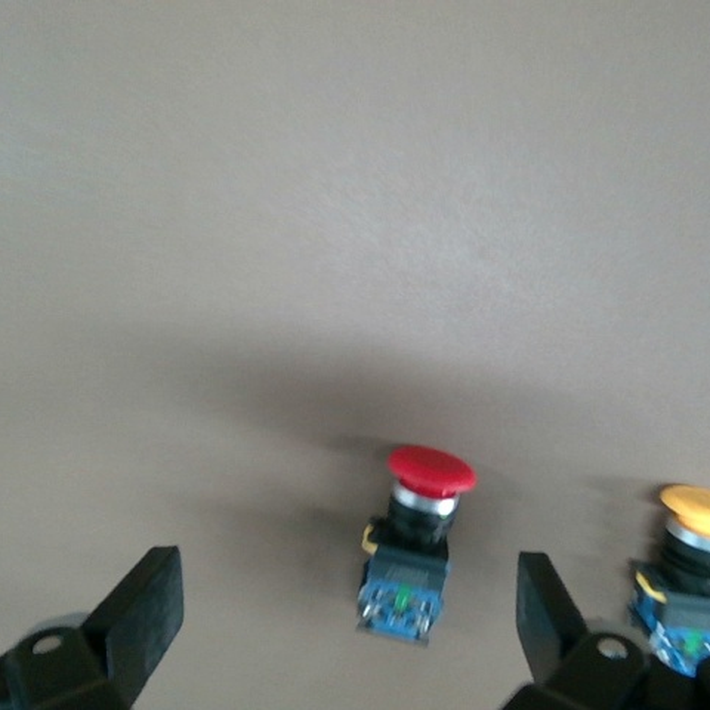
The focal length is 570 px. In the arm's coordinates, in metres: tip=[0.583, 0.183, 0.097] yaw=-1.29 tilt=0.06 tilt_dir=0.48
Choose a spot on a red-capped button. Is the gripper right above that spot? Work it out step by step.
Red-capped button: pixel (429, 472)
Where the gripper would land: (370, 472)
Error right in the picture ≈ 0.026 m
Error up in the picture ≈ 0.005 m
Picture right, in the arm's axes = (cos(yaw), sin(yaw)) = (cos(-1.29), sin(-1.29)) = (0.277, -0.961)
Picture up, in the arm's axes = (-sin(yaw), cos(yaw)) = (0.961, 0.277)
Move = error right × picture right + error up × picture up = 0.026 × (0.277, -0.961) + 0.005 × (0.961, 0.277) = (0.012, -0.024) m
New position = tip + move = (0.583, 0.183) + (0.012, -0.024) = (0.595, 0.159) m
Length of the move = √(0.012² + (-0.024)²) = 0.027 m
Lined up (within 0.02 m)? 0.027 ≥ 0.02, so no
